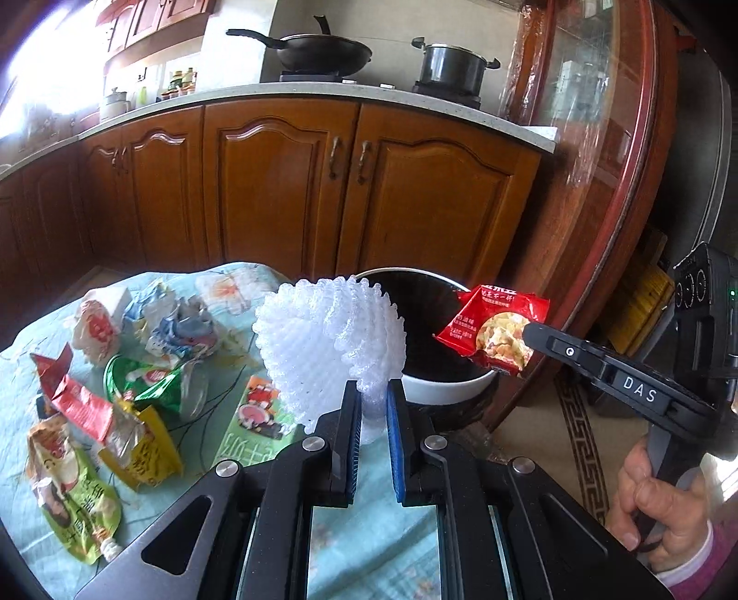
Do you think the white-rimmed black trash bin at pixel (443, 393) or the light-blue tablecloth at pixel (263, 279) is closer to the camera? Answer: the white-rimmed black trash bin
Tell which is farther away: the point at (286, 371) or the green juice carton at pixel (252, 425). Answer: the green juice carton at pixel (252, 425)
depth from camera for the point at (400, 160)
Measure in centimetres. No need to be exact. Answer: 70 cm
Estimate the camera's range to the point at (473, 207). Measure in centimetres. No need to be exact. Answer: 75 cm
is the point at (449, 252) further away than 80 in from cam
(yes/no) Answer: no
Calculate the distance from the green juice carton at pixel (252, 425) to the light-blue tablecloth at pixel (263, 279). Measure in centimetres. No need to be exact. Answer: 24 cm
